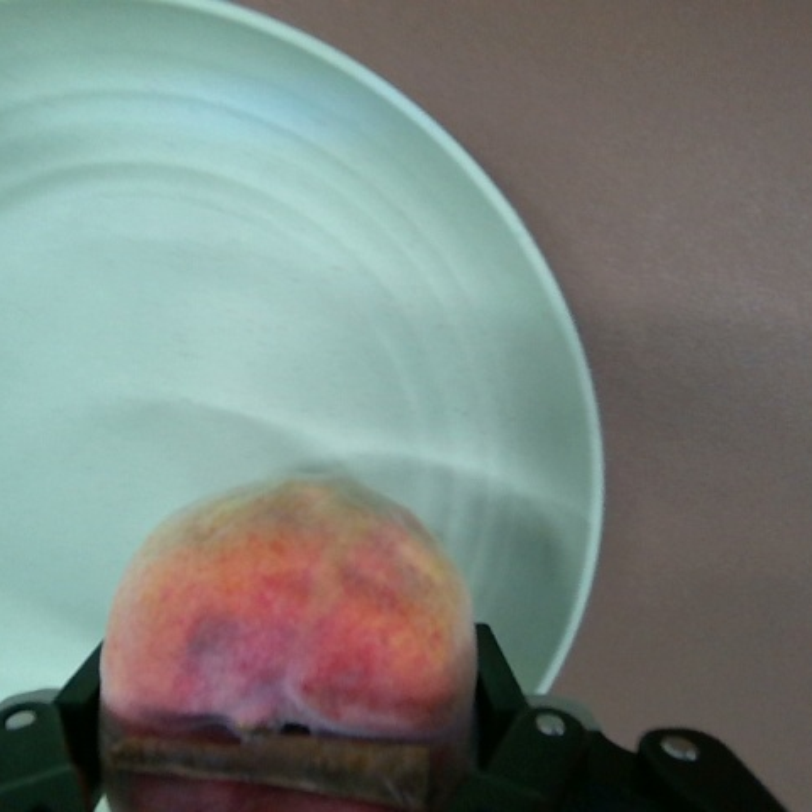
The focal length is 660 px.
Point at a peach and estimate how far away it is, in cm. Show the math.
Pixel: (293, 604)
Opposite edges: (114, 601), (474, 647)
Size in pixels = √((474 − 114)² + (647 − 601)²) = 363 px
Physical size ≈ 6.8 cm
Depth = focal length × physical size / size in pixels = 660 × 6.8 / 363 = 12.4 cm
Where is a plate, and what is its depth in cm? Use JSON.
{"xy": [148, 257], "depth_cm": 16.1}
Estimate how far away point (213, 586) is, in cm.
11.6
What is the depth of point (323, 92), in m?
0.138
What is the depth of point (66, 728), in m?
0.114
